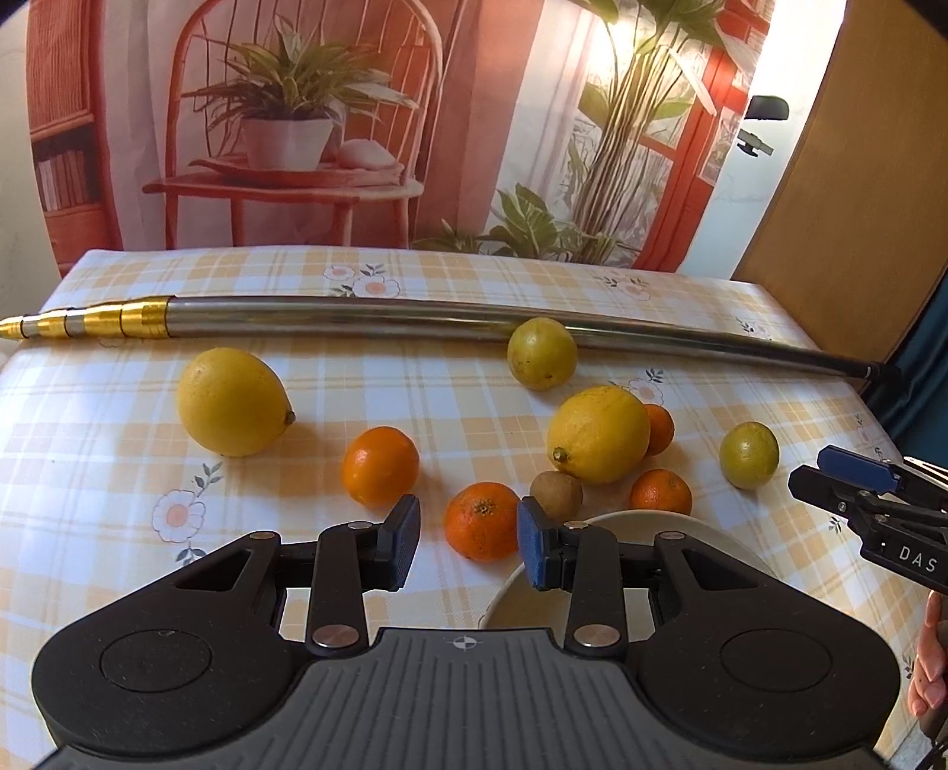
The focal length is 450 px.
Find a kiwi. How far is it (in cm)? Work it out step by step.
Position in the image: (556, 493)
Edges: (528, 494), (582, 499)
Size in pixels = √((582 − 528)² + (499 − 494)²) = 54 px
Physical size ≈ 2.8 cm
Depth = focal length × physical size / size in pixels = 450 × 2.8 / 54 = 23.3 cm
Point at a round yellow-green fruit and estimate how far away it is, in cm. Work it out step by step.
Position in the image: (543, 354)
Edges: (525, 321), (557, 386)
Size in pixels = √((557 − 525)² + (386 − 321)²) = 72 px
Physical size ≈ 4.7 cm
Depth = focal length × physical size / size in pixels = 450 × 4.7 / 72 = 29.4 cm
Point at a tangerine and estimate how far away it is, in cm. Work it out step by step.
Position in the image: (483, 520)
Edges: (479, 563), (482, 482)
Size in pixels = √((482 − 479)² + (563 − 482)²) = 81 px
Physical size ≈ 3.8 cm
Depth = focal length × physical size / size in pixels = 450 × 3.8 / 81 = 21.1 cm
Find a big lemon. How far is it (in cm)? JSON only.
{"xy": [599, 434], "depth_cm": 22.1}
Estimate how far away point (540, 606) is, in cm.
18.4
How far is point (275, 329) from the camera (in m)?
0.28
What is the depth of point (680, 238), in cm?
71.6
